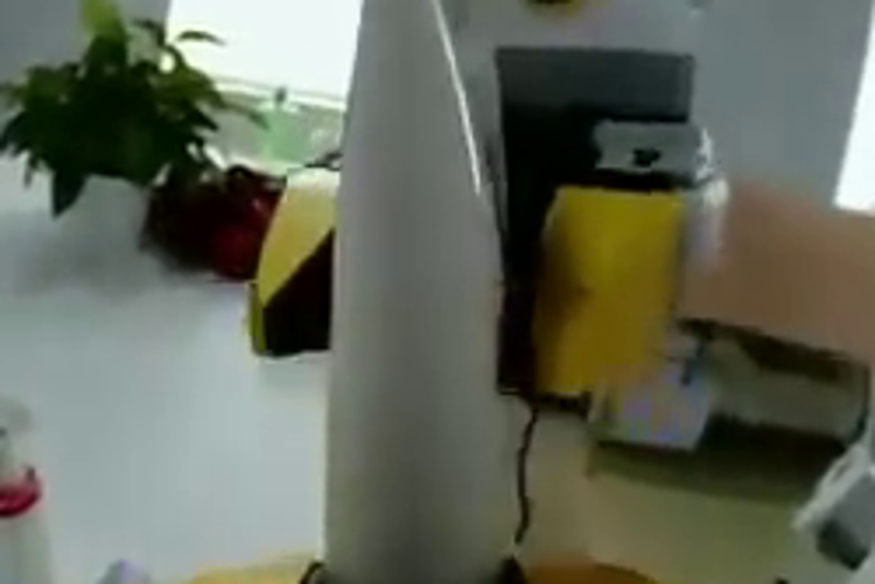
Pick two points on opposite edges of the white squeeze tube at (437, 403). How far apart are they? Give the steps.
Actual size ≈ 2.1 cm
Opposite edges: (331, 400), (502, 405)
Size in the image = sqrt((502 - 331)^2 + (405 - 400)^2) = 171 px
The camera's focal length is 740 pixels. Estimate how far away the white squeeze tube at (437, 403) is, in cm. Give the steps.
Distance = focal length * actual size / size in the image = 740 * 2.1 / 171 = 9.1 cm
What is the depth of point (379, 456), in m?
0.089
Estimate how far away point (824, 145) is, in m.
2.076
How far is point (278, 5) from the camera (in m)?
2.285
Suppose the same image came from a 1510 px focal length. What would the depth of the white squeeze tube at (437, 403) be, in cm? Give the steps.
Distance = focal length * actual size / size in the image = 1510 * 2.1 / 171 = 18.5 cm
